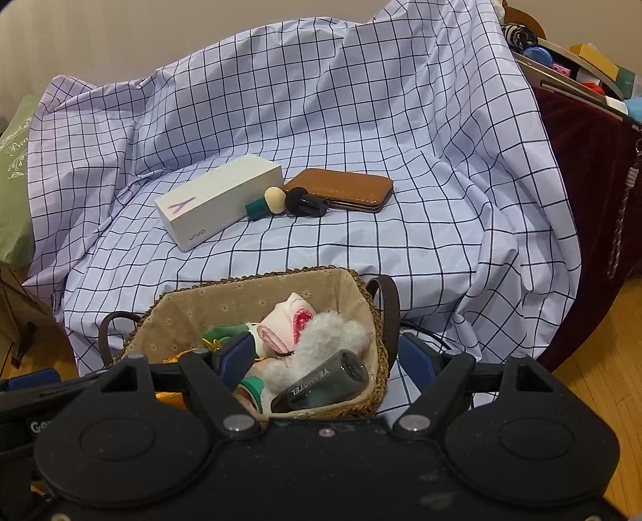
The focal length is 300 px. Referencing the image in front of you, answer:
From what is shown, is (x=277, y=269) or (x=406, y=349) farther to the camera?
(x=277, y=269)

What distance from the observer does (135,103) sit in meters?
0.519

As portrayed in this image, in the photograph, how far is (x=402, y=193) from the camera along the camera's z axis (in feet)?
1.331

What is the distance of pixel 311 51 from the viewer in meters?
0.485

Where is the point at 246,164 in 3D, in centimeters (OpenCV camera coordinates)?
(-12.4, -15.0, 42.6)

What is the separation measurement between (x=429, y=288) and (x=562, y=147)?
0.755 ft

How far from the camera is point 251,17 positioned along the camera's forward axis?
45.3 centimetres

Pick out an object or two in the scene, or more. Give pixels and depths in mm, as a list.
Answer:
- dark YESHOTEL bottle (322, 389): 174 mm

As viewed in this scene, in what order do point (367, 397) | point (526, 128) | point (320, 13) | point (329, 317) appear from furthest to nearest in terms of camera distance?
point (320, 13) > point (526, 128) > point (329, 317) > point (367, 397)

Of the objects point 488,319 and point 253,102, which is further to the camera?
point 253,102

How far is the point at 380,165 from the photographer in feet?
1.610

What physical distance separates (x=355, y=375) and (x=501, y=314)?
9.65 inches

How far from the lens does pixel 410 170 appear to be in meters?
0.451

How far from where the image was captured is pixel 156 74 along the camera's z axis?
0.480m

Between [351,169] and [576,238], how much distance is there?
0.362 metres

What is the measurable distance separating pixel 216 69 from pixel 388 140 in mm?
373

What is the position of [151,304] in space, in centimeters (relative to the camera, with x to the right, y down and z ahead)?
(-21.5, 5.0, 31.6)

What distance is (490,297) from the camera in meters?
0.325
